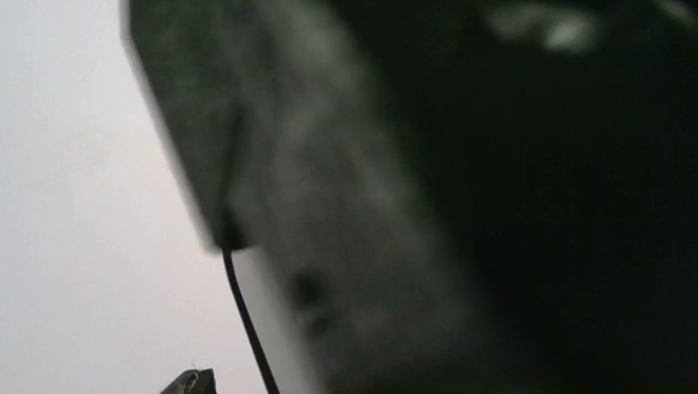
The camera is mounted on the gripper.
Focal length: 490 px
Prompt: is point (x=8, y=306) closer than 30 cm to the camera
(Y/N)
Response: N.

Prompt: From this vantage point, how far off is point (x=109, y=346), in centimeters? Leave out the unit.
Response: 40.8

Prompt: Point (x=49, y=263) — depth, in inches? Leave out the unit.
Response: 17.0

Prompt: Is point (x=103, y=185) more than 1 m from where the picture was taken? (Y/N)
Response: N.

